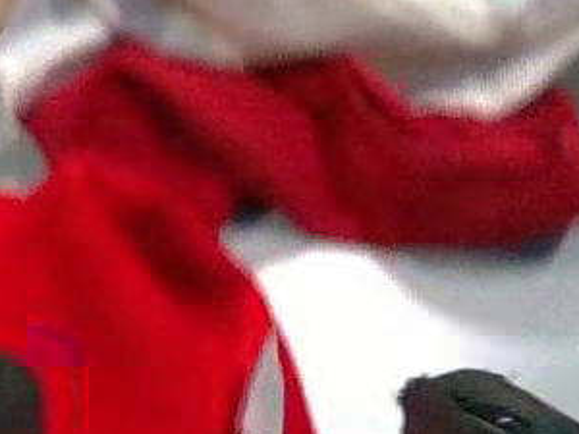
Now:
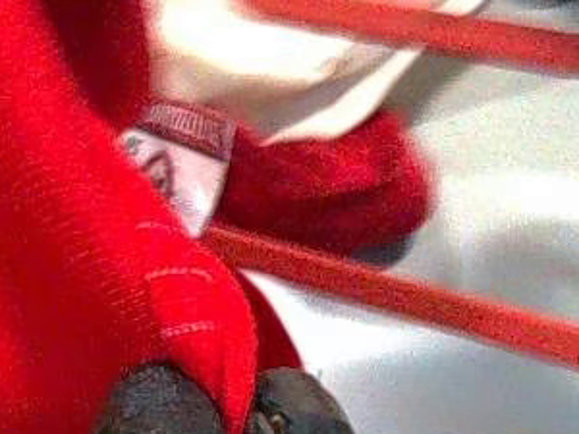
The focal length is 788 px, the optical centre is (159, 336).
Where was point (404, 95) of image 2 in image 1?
out of view
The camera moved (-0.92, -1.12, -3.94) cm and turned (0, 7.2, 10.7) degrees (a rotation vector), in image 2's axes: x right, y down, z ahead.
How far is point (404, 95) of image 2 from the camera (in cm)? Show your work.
Match in image 1: out of view, so can't triangulate
Depth ≈ 32.1 cm
